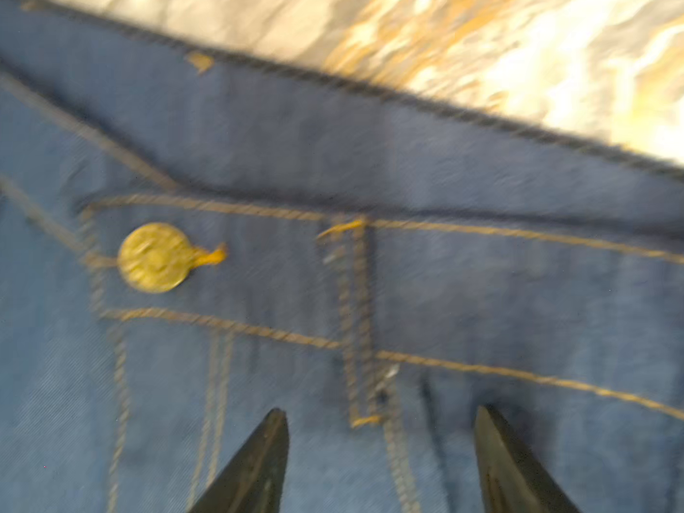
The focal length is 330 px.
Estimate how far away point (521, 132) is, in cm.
8.4
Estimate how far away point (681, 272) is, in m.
0.076
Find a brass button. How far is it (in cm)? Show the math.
Pixel: (154, 256)
Endpoints: (152, 223), (183, 280)
Span in pixels = sqrt((183 - 152)^2 + (280 - 223)^2) = 65 px
True span ≈ 2.1 cm
Distance = focal length * true span / span in pixels = 330 * 2.1 / 65 = 10.7 cm
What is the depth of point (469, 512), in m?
0.099
